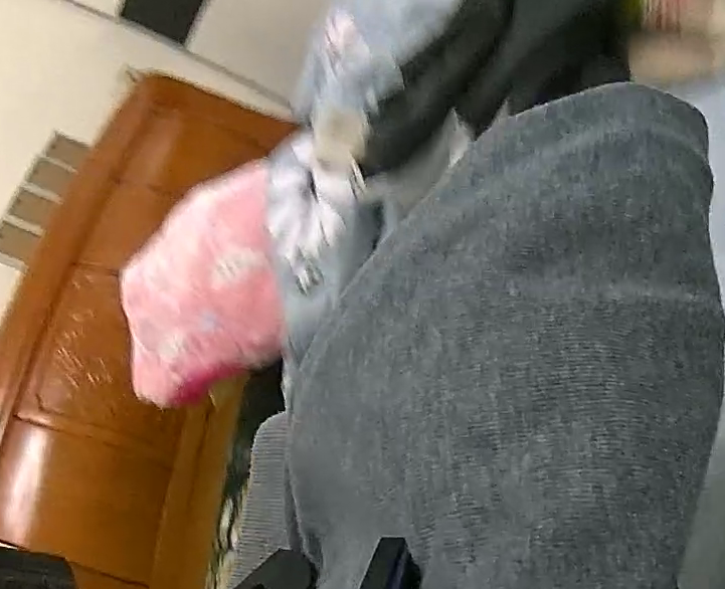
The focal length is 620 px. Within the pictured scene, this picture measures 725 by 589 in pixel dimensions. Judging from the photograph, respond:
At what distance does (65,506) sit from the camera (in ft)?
3.84

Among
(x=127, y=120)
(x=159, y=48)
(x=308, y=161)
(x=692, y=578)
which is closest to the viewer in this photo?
(x=692, y=578)

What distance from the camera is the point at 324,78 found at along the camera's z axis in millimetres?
949

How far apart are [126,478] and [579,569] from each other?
132.6 cm

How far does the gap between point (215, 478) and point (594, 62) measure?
3.748ft

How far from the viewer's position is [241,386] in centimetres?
137.4

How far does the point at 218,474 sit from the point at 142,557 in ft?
0.83

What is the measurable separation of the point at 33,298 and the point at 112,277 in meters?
0.21

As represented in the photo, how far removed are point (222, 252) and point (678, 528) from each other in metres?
0.80

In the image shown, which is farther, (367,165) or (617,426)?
(367,165)

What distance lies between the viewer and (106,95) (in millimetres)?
1801

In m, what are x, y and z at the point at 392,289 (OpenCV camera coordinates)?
(0.007, -0.001, 0.139)

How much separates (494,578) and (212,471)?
1.30m

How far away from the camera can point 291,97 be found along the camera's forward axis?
6.906ft

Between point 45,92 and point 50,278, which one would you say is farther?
point 45,92

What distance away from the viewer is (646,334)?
0.10 m

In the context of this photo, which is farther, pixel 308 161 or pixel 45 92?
pixel 45 92

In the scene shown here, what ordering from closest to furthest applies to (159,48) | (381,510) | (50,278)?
(381,510), (50,278), (159,48)

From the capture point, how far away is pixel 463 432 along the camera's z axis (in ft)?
0.34

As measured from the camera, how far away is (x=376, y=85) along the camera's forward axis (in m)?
0.76

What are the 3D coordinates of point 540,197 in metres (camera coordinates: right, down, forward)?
(0.035, -0.020, 0.119)

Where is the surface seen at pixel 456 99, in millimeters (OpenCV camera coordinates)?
(75, -175, 526)

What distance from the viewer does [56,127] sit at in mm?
1682
